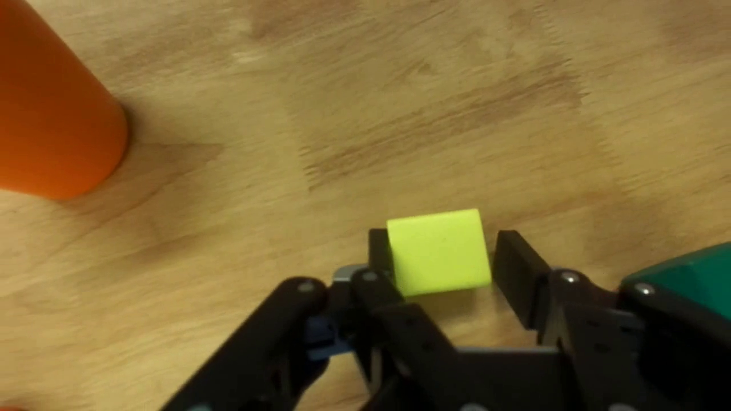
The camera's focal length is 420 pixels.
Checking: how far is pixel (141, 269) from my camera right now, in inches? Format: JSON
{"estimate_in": 7.2}
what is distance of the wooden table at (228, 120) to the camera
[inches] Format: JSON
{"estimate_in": 7.9}
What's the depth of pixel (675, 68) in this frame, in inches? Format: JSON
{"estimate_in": 7.6}
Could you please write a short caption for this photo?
A black robotic gripper reaches around a yellow-green block on a wooden surface.
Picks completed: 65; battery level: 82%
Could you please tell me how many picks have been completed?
65 picks
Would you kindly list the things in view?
Gripper, yellow-green block, orange object, teal object, wooden surface
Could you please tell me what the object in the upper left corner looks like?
A smooth, rounded orange object
